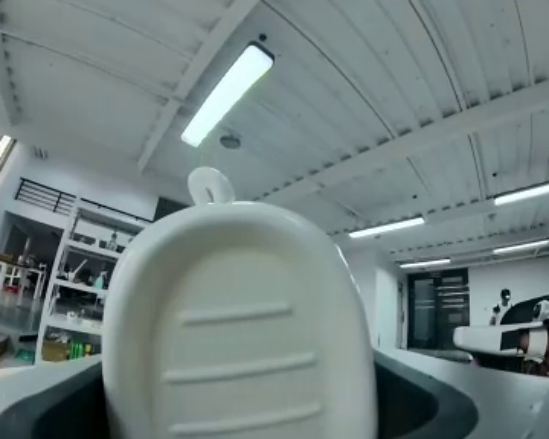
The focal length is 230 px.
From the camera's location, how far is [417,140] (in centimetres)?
207.9

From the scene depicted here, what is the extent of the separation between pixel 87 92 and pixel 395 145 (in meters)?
3.173

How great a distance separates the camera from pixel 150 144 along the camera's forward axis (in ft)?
7.541

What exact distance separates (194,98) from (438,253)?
577.1cm

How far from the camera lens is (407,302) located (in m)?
5.963

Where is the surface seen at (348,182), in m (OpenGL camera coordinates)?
(0.999, 0.508, -3.094)

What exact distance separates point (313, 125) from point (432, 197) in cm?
219.3

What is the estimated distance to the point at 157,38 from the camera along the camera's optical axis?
139.0 centimetres

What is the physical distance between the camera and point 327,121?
7.142ft

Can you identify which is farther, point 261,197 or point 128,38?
point 261,197

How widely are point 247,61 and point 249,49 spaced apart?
82 millimetres

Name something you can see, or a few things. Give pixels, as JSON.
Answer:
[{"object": "soap dish", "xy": [241, 392]}]

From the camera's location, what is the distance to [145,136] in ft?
7.993

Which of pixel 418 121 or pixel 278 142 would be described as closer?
pixel 418 121

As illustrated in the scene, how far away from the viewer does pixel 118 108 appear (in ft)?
6.591

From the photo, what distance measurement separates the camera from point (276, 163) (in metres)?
2.884

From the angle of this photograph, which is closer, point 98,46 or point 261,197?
point 98,46

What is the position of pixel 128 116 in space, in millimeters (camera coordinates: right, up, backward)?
(-1551, 1173, -2127)
